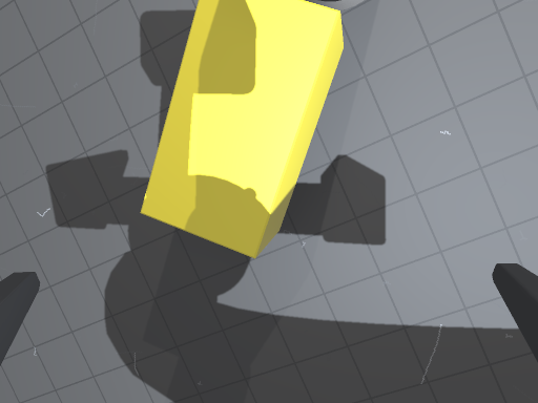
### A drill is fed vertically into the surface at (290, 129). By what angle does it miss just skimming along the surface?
89 degrees

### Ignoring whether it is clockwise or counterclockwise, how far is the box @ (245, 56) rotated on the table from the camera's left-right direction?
71 degrees

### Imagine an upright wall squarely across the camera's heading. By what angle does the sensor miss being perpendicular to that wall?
14 degrees

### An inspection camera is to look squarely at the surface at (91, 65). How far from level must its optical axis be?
90 degrees

